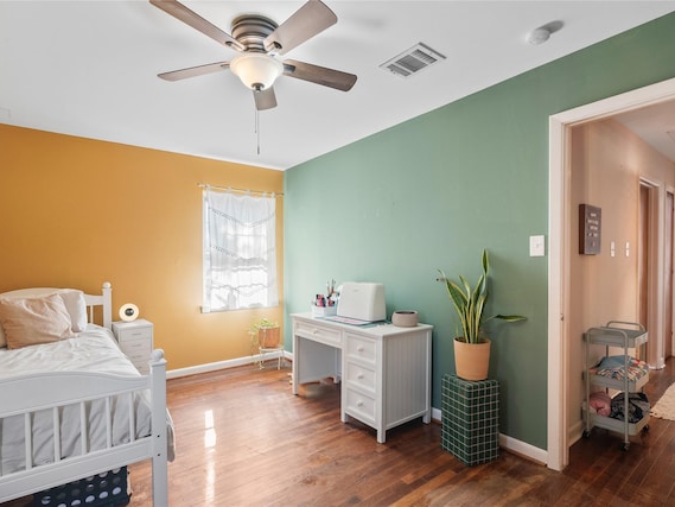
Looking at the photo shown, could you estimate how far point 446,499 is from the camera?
191 cm

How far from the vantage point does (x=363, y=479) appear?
2.09m

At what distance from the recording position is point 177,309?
393 centimetres

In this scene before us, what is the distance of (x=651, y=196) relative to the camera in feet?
13.0

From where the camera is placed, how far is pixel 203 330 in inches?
161

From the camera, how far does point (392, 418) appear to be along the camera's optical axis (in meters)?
2.60

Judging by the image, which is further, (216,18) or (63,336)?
(63,336)

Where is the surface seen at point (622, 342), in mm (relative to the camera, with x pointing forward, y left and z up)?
(2480, -1924, -601)

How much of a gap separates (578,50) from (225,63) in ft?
6.44

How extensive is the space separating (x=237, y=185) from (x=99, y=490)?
3.22m

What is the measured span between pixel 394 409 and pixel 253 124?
8.45 ft

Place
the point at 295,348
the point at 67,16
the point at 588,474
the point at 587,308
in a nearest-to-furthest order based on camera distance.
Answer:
the point at 67,16 < the point at 588,474 < the point at 587,308 < the point at 295,348

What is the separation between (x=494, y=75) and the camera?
238 centimetres

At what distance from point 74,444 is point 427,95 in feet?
9.49

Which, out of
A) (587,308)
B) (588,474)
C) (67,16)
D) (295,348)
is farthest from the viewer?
(295,348)

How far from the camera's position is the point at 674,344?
441 cm

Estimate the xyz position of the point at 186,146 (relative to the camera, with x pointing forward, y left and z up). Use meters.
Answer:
(3.76, 1.55, 1.10)

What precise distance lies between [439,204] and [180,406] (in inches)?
108

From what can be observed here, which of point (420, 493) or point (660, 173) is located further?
point (660, 173)

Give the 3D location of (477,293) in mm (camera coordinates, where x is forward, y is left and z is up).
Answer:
(2411, -921, -265)

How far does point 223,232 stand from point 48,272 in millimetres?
1632

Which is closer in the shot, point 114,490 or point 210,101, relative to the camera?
point 114,490

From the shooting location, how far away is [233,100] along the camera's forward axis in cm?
272
